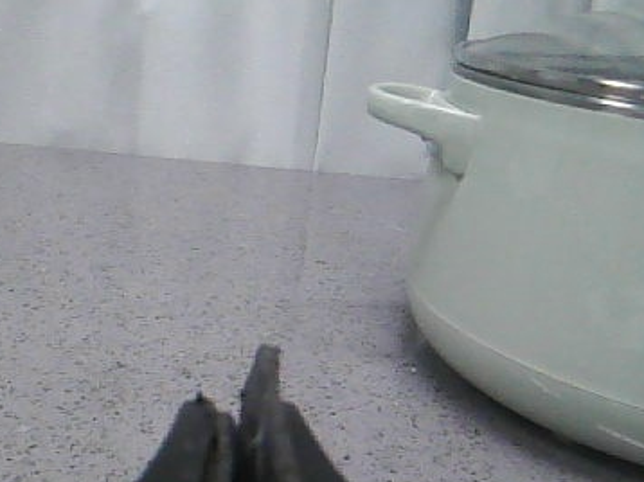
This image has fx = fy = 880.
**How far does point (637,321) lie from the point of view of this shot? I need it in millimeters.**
The depth is 304 mm.

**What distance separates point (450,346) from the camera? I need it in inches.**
Somewhere near 14.3 in.

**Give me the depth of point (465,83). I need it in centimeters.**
Its depth is about 36.9 cm.

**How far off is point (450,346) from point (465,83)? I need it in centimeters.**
Best guess: 10.7 cm.

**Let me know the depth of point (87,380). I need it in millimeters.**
It's 356 mm away.

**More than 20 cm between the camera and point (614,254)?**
Yes.

